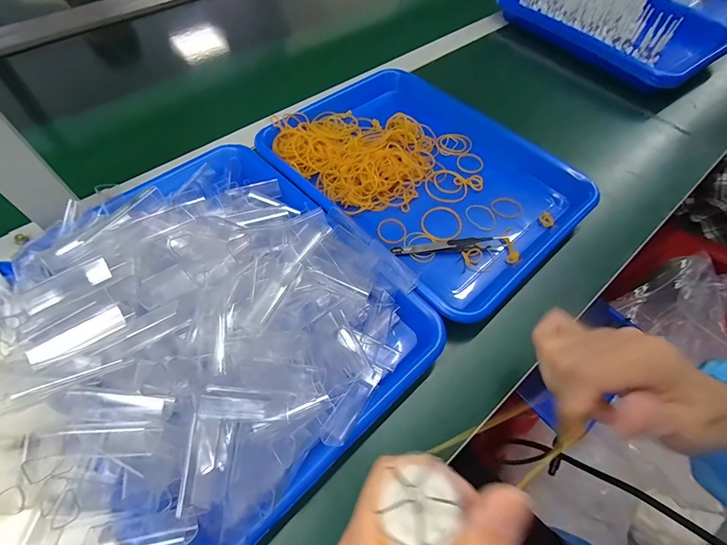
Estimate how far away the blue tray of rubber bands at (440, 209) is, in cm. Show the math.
Endpoints: (329, 94), (533, 273)
Actual size ~ 31.1 cm
Size in the image = sqrt((533 - 329)**2 + (273 - 94)**2) = 271 px
Focal length ~ 360 px
Distance = focal length * actual size / size in the image = 360 * 31.1 / 271 = 41.3 cm
